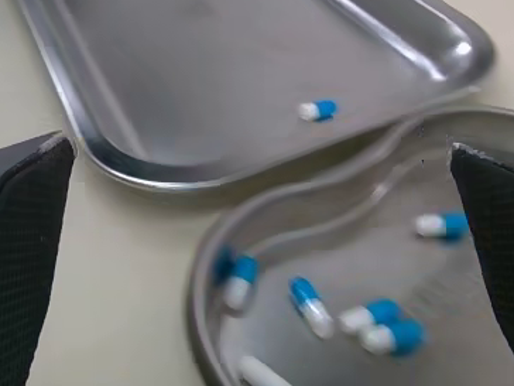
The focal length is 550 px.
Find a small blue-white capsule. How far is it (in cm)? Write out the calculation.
Location: (307, 299)
Edge pixels: (293, 278), (328, 336)
Size in the image = √((328 - 293)² + (336 - 278)²) = 68 px
Real size ≈ 2.2 cm
Distance = focal length × real size / size in the image = 550 × 2.2 / 68 = 17.8 cm
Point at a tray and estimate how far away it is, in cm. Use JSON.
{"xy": [194, 9], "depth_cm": 34.7}
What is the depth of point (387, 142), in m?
0.219
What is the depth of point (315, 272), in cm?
20.0
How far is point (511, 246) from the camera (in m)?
0.083
